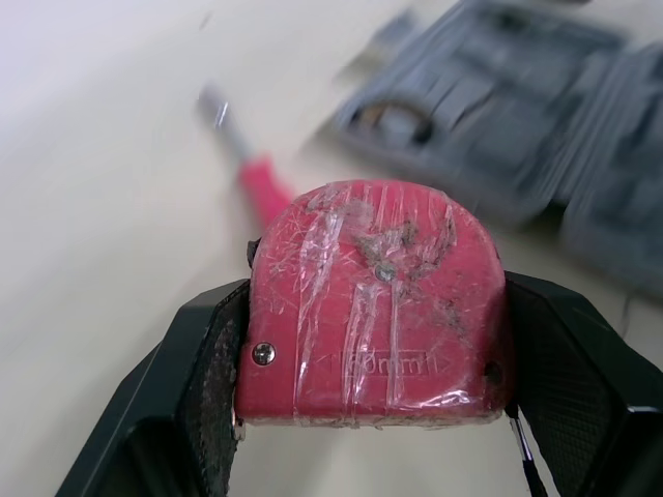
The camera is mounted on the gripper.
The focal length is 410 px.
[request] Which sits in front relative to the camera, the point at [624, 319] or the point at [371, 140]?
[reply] The point at [624, 319].
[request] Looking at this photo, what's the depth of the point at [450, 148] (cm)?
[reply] 21.0 cm.
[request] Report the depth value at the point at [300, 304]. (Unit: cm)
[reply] 8.7 cm.
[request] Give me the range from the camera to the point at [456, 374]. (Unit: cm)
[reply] 7.9 cm.
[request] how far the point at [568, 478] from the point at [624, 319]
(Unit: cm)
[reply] 12.4 cm.
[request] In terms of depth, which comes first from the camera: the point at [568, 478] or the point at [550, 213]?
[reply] The point at [568, 478].
